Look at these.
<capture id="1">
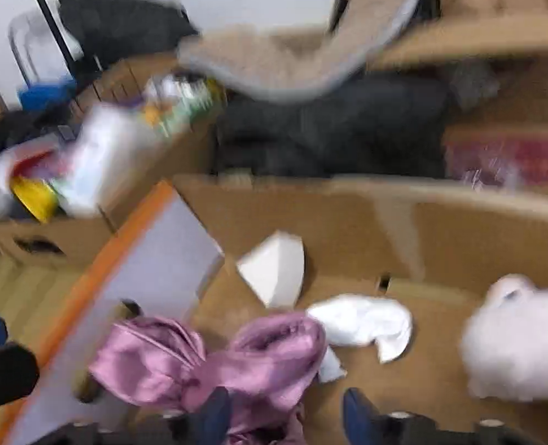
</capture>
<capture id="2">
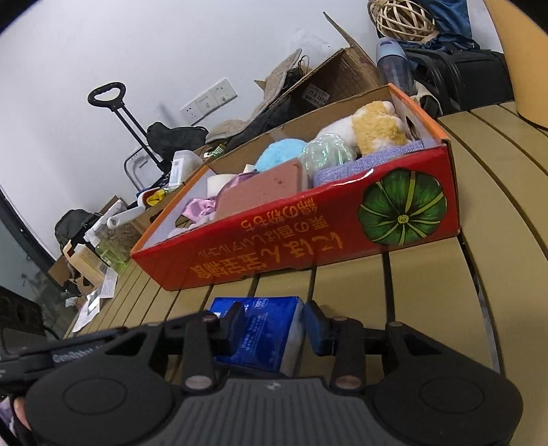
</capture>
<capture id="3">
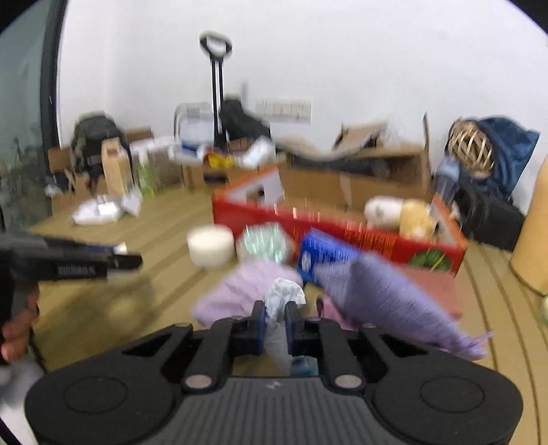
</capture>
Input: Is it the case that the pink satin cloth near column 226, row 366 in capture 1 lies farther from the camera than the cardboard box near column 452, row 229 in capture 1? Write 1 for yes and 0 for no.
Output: 0
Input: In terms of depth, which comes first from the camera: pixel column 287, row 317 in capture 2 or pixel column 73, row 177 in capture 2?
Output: pixel column 287, row 317 in capture 2
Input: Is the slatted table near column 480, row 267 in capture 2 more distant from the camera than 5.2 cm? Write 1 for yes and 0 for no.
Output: 1
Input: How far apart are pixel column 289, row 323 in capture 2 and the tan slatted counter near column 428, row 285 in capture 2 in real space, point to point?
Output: 8.8 cm
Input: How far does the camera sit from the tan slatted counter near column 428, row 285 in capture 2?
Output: 13.4 cm
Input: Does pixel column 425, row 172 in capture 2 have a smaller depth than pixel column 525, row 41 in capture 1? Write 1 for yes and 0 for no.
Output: 1
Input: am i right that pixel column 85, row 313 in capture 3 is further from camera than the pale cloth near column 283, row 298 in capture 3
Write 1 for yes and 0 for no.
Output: 1
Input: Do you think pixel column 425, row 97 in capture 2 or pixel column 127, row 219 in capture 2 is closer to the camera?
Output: pixel column 425, row 97 in capture 2
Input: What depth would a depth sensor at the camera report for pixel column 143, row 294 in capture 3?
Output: 26.0 cm
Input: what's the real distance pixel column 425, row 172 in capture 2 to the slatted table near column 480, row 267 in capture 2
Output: 6.9 cm
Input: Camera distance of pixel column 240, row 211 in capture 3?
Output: 32.0 cm
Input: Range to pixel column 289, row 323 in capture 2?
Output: 13.2 cm
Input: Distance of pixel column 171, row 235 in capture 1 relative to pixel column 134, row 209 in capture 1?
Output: 5.2 cm
